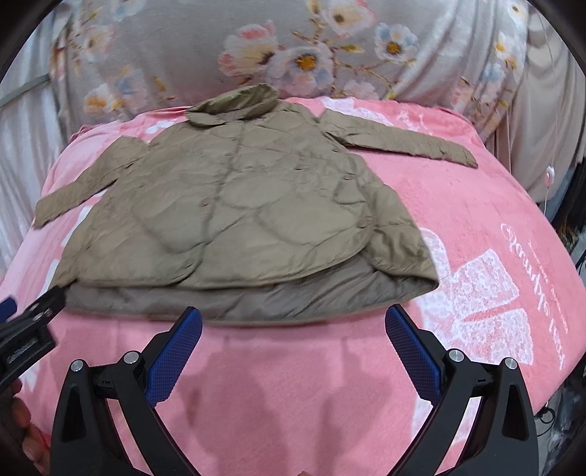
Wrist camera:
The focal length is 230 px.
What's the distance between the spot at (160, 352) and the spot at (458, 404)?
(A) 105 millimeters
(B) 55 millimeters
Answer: (A) 105 millimeters
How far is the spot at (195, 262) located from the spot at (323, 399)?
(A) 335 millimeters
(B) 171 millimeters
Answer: (B) 171 millimeters
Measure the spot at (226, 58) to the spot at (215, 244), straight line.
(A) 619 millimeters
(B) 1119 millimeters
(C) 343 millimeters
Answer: (A) 619 millimeters
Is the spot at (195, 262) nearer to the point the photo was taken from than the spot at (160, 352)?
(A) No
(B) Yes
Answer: (A) No
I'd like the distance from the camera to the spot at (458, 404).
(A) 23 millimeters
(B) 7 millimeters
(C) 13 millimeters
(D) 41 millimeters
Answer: (D) 41 millimeters
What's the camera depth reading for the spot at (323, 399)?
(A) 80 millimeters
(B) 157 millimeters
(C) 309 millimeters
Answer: (B) 157 millimeters
